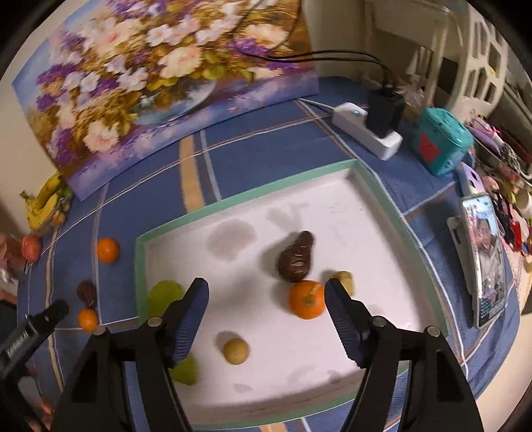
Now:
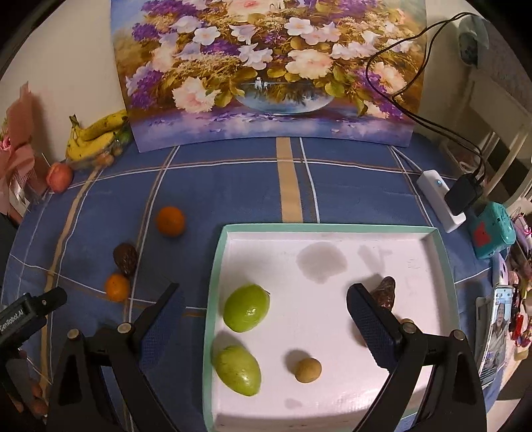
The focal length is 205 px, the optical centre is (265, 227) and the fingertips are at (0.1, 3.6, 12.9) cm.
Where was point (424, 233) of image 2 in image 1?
[344, 170]
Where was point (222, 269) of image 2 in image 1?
[147, 278]
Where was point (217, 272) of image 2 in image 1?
[143, 282]
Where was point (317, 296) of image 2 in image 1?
[232, 274]
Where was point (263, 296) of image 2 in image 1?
[181, 291]
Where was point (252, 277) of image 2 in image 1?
[170, 276]
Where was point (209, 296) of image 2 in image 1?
[138, 304]
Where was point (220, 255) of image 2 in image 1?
[142, 265]
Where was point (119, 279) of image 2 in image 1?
[87, 311]
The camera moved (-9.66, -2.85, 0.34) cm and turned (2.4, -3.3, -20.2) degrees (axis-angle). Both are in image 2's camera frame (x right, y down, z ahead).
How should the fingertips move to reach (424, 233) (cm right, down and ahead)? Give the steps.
In image 1: (344, 170)
Lens distortion: too large to triangulate
Estimated depth: about 22.3 cm
Right of the camera: about 22.4 cm
Down from the camera: about 0.8 cm
From the fingertips = (right, down, depth) - fingertips = (22.4, 0.8, 22.3) - (0.1, 3.6, 12.9) = (22.3, -2.8, 9.4) cm
If I closed now, would that point be between the fingertips? no
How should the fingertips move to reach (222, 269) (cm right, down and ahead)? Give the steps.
In image 1: (147, 278)
Lens distortion: too large to triangulate
Estimated depth: about 21.5 cm
Right of the camera = (x - centre x) * depth / focal length = (222 - 265) * 21.5 / 205 = -4.5 cm
Down from the camera = (y - centre y) * depth / focal length = (269 - 227) * 21.5 / 205 = 4.4 cm
From the fingertips = (right, down, depth) - fingertips = (-4.5, 4.4, 21.5) - (0.1, 3.6, 12.9) = (-4.6, 0.8, 8.6) cm
If I closed now, would that point be between the fingertips? no
